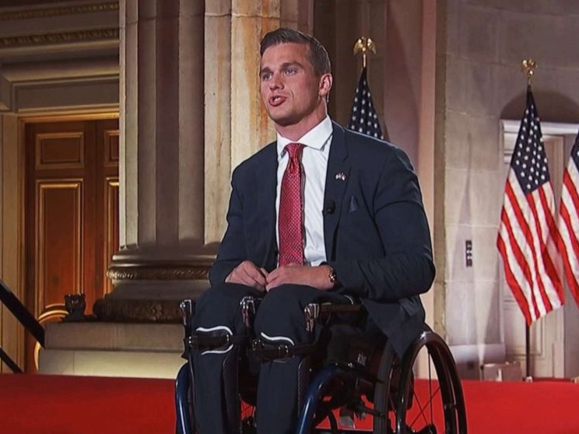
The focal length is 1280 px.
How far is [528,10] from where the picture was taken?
1123 centimetres

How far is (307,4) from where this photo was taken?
27.4 feet

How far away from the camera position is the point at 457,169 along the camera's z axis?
10786mm

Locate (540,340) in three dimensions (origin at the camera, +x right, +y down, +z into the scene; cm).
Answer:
(226, 111, 1149)

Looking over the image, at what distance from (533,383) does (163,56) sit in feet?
10.1

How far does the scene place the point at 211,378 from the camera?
2968 millimetres

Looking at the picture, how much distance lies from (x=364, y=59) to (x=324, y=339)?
22.3ft

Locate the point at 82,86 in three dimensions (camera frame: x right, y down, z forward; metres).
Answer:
(-1.81, -1.14, 11.20)

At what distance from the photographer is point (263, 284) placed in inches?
124

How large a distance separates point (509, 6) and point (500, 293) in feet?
8.21

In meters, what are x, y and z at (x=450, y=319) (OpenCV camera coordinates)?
(1.34, 0.85, 10.62)

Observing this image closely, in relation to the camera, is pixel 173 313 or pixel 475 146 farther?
pixel 475 146

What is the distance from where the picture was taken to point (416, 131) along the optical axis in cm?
1043

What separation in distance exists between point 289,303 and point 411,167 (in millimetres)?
593

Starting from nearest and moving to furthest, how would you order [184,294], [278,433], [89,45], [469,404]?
[278,433]
[469,404]
[184,294]
[89,45]

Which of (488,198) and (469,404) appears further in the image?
(488,198)

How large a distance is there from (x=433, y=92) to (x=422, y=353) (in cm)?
224

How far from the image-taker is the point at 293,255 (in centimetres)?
329

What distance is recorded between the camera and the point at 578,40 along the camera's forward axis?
11.4m

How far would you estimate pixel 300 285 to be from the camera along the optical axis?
301cm

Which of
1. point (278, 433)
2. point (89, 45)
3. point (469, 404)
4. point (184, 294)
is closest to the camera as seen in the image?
point (278, 433)

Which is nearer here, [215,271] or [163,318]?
[215,271]

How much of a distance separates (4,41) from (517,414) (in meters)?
7.11
